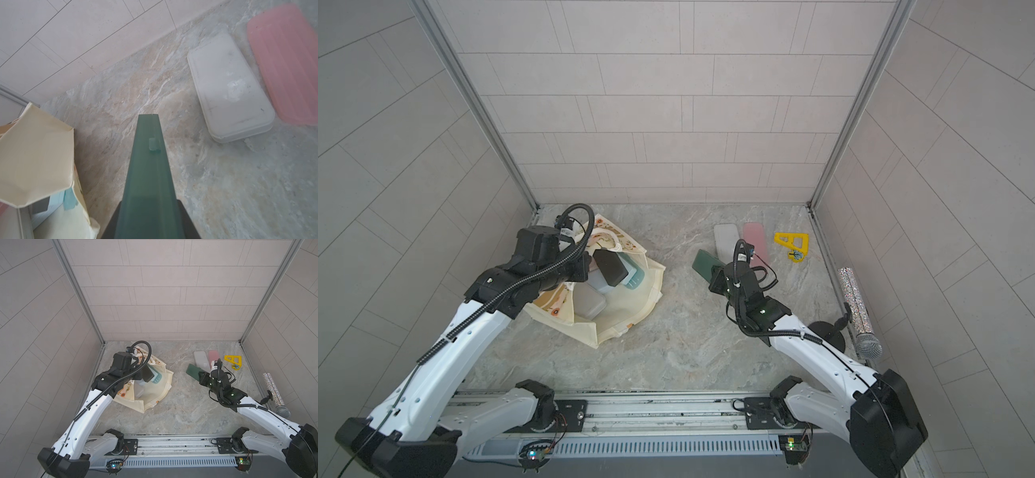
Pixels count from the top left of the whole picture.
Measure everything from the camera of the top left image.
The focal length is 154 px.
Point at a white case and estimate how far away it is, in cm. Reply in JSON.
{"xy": [229, 87], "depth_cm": 26.2}
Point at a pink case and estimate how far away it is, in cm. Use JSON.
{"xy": [300, 67], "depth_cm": 24.0}
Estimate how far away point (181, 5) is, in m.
0.409
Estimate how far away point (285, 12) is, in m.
0.291
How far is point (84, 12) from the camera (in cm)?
41.5
